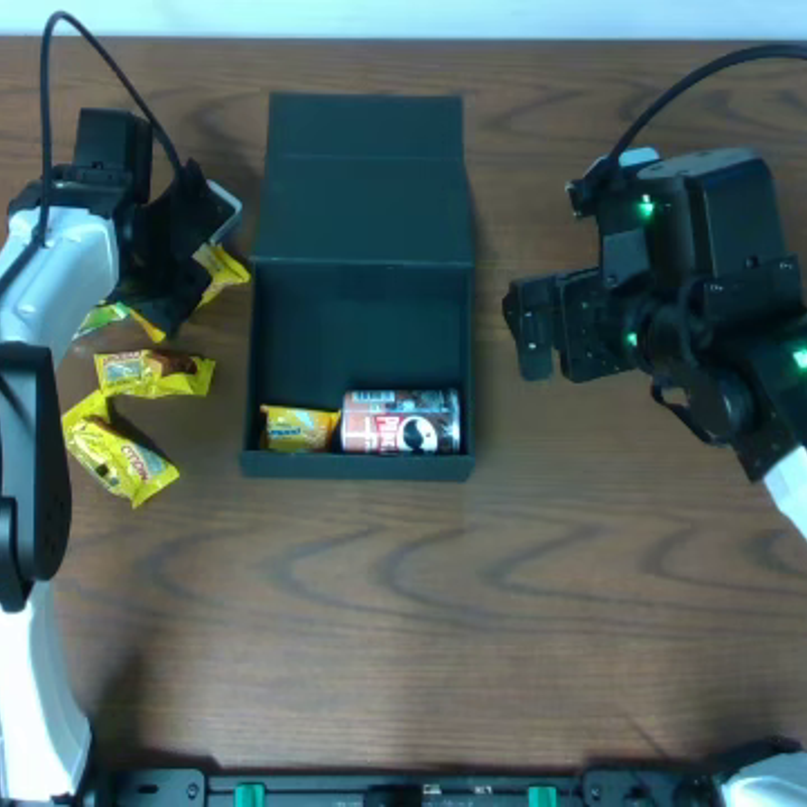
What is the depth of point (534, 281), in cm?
62.7
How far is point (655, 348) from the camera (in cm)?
56.4
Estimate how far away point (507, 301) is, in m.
0.692
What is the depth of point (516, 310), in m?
0.634
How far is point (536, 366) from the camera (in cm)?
65.0
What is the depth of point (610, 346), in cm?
62.0
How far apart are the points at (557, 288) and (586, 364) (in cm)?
5.1
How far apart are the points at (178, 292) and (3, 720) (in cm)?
38.5
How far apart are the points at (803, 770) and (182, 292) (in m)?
0.583
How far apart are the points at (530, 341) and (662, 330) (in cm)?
9.9
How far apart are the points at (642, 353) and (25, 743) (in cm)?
43.9
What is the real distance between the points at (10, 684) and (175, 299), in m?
0.373
